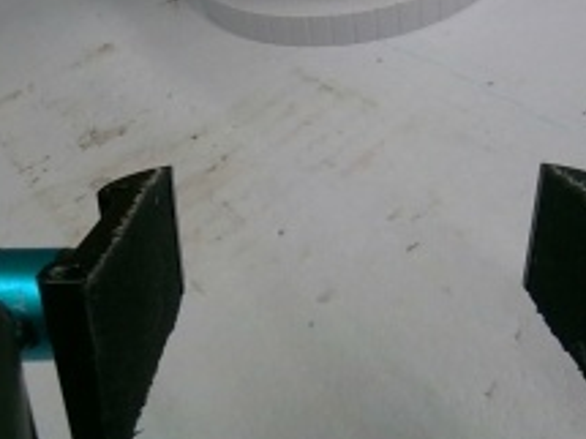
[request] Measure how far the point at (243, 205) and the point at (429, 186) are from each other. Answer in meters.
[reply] approx 0.065 m
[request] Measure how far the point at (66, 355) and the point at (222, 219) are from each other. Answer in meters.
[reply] approx 0.133 m
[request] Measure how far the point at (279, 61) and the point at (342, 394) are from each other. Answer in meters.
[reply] approx 0.167 m
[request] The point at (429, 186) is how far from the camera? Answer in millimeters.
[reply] The camera is 202 mm from the point at (429, 186).
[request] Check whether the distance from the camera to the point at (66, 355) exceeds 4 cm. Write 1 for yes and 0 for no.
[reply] 1
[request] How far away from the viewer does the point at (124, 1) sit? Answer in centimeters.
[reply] Roughly 34.8 cm.
